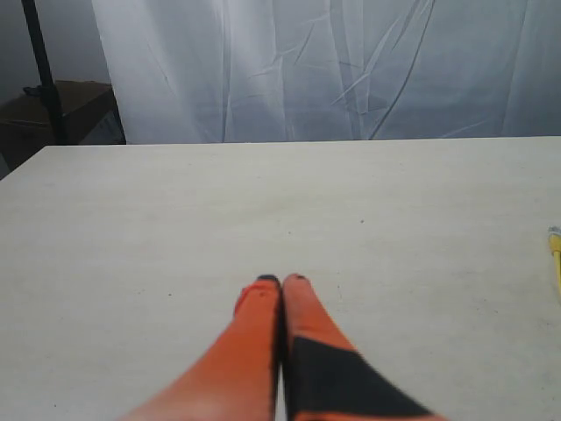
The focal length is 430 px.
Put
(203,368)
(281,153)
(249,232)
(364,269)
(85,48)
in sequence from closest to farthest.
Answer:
(203,368)
(364,269)
(249,232)
(281,153)
(85,48)

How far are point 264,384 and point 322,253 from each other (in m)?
0.380

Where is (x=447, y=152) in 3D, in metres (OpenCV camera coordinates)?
(0.249, -0.058, 0.643)

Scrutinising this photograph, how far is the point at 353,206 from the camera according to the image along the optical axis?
521 millimetres

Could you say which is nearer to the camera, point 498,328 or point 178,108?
point 498,328

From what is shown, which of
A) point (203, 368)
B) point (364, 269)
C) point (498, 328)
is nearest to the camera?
point (203, 368)

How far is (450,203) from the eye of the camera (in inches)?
20.46

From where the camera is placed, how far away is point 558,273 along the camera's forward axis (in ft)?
1.332

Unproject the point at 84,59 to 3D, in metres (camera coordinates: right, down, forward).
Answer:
(-0.418, -0.283, 0.934)

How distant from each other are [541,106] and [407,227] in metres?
0.483

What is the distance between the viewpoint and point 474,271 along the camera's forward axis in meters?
0.413

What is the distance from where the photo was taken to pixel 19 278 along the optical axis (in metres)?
0.430

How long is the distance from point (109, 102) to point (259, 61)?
399 millimetres

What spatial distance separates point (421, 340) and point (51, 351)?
0.296 m

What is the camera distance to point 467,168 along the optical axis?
596 mm

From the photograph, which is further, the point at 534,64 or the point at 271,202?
the point at 534,64

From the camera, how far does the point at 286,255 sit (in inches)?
17.44

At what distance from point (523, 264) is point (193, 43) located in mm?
607

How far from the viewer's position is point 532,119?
79.2 centimetres

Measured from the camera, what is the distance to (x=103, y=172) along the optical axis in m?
0.627

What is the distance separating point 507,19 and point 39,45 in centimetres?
78.5

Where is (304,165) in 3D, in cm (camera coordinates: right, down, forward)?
(3.6, -3.7, 62.2)
